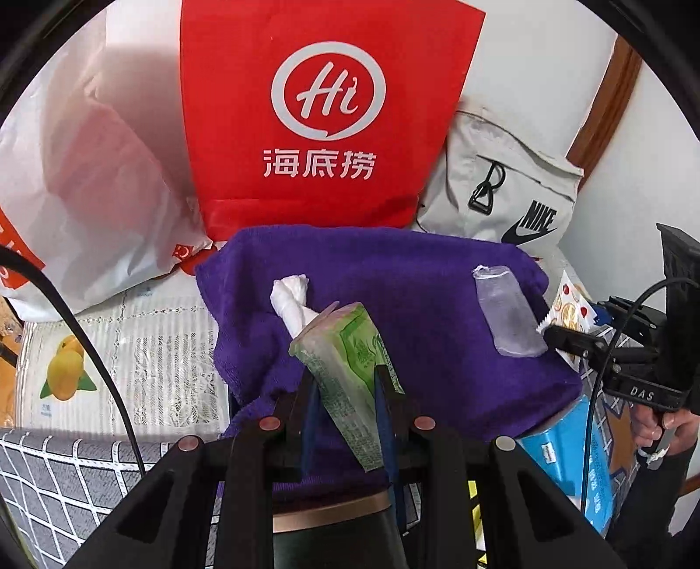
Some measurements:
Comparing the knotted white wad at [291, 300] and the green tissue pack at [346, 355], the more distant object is the knotted white wad.
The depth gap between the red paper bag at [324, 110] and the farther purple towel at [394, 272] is 4.0 inches.
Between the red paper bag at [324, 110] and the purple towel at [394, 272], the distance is 6.5 inches.
